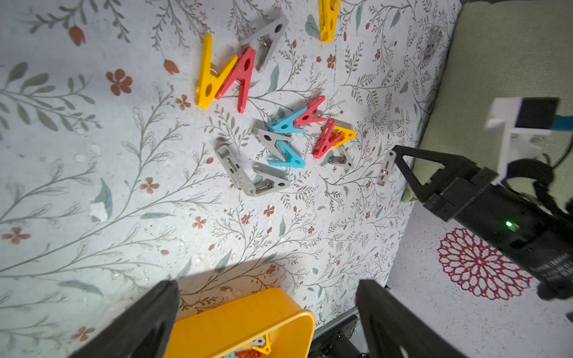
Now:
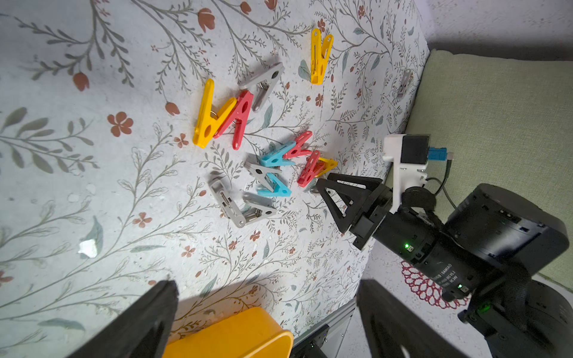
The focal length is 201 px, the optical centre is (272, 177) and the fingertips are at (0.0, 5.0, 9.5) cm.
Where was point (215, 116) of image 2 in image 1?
[215, 74]
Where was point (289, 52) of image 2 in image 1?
[293, 6]
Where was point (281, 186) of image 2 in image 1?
[294, 155]
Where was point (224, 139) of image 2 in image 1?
[229, 102]
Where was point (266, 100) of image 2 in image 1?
[270, 59]
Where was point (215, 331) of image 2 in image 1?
[233, 308]
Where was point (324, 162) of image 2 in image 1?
[341, 131]
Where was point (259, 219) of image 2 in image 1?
[272, 191]
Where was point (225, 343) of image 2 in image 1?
[242, 319]
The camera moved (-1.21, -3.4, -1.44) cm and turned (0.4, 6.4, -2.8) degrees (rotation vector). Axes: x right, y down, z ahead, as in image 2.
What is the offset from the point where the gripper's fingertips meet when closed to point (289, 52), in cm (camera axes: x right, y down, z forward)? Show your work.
In image 1: (293, 6)
Lens distortion: small
With the camera's turn undone = (293, 6) rotated by (-0.4, -6.4, 2.8) degrees = (279, 10)
Parallax in y = 10 - 52 = -42 px
Pixels from centre = 10 - 177 = -167 px
Depth = (focal length * move down - pixels from centre * move ahead) / parallax = (201 * (-3.4) - (-167) * (-1.44)) / (-42) = (-683.4 - 240.48) / (-42) = -923.88 / (-42) = 22.0 cm
Right of the camera ~ 1.8 cm
Down from the camera ~ -12.9 cm
From the fingertips = (right, down, depth) - fingertips = (1.8, -12.9, 22.0) - (0.0, 5.0, 9.5) = (1.8, -17.9, 12.5) cm
Would the fingertips close on that exact spot? no
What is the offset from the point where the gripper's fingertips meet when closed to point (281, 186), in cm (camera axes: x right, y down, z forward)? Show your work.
In image 1: (294, 155)
Lens distortion: small, but non-square pixels can throw off triangulation
Estimated depth ~ 26.9 cm
Right of the camera = (x - centre x) * depth / focal length = (281 - 272) * 26.9 / 201 = 1.2 cm
Down from the camera = (y - centre y) * depth / focal length = (186 - 177) * 26.9 / 201 = 1.2 cm
From the fingertips = (right, down, depth) - fingertips = (1.2, 1.2, 26.9) - (0.0, 5.0, 9.5) = (1.2, -3.8, 17.4) cm
Would the fingertips close on that exact spot? no
